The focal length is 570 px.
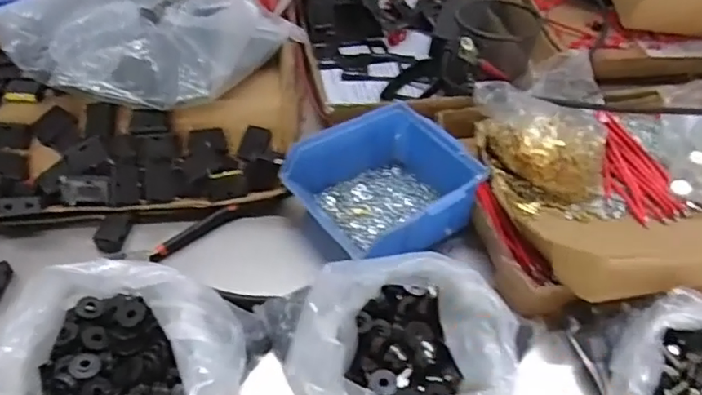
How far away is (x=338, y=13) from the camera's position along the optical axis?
2.554 feet

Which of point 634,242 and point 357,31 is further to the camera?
point 357,31

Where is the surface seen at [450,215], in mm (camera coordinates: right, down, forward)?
(82, 15, 475)

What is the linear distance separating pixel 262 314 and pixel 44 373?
14.5cm

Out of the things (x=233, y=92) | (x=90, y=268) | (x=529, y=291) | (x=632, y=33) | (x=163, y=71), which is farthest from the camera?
(x=632, y=33)

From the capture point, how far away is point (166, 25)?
0.475 m

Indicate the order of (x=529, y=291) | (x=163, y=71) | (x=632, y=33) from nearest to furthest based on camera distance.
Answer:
(x=529, y=291)
(x=163, y=71)
(x=632, y=33)

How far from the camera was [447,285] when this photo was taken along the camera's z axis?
0.400 meters

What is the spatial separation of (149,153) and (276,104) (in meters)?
0.130

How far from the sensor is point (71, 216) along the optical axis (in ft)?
1.651

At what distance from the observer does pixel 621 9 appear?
745mm

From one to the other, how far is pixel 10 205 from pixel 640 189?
547 millimetres

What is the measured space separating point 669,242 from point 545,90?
0.615 feet

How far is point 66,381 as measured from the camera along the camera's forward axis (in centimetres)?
36.9

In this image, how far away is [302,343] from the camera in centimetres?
35.7

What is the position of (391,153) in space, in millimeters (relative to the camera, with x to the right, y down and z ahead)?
(39, -43, 559)

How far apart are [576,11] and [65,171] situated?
2.156ft

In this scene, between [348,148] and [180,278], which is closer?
[180,278]

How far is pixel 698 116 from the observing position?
570 mm

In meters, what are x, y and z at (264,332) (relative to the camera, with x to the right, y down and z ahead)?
(-0.062, 0.098, 0.416)

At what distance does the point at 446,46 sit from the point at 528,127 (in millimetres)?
186

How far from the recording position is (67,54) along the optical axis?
0.477 meters
